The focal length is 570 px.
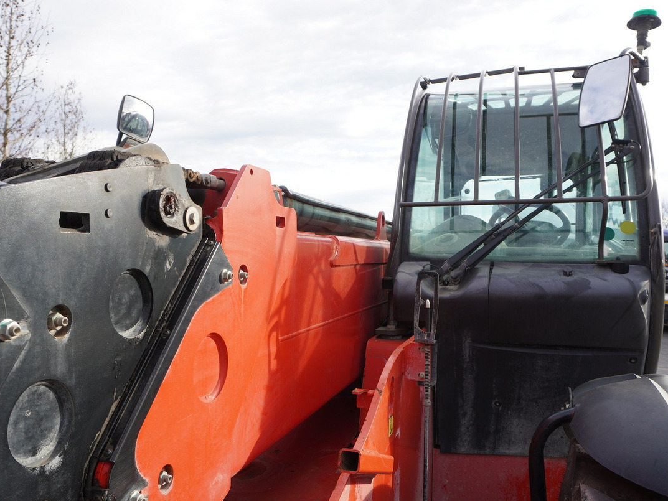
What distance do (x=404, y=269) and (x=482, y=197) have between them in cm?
54

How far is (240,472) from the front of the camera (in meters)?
2.65

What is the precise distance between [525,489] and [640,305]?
952 mm

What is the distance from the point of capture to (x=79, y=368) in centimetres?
137

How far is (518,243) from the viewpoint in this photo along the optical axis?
2775mm

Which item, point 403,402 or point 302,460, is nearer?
point 403,402

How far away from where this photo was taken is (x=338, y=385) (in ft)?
9.19

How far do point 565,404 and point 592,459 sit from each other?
0.59 m

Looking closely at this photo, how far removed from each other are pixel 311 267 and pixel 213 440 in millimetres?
911

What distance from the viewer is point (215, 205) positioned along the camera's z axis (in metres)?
1.93

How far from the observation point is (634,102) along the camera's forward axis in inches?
109

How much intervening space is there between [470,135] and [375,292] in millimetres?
1050

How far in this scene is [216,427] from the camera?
1.79 meters

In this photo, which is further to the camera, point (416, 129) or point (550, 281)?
point (416, 129)

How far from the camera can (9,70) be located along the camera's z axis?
10.9 m

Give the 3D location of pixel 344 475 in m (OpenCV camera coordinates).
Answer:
(0.03, 0.71, 1.80)

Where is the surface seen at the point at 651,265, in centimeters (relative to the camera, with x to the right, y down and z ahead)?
(140, 7, 257)

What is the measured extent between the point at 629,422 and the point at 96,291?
4.89ft

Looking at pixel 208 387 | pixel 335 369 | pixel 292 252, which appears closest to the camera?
pixel 208 387

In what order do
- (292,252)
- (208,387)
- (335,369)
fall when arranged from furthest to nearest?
(335,369), (292,252), (208,387)

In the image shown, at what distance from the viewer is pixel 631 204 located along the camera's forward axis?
2.70 metres

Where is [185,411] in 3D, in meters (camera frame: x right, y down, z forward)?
(-0.43, 0.47, 1.65)

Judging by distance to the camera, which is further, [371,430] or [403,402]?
[403,402]
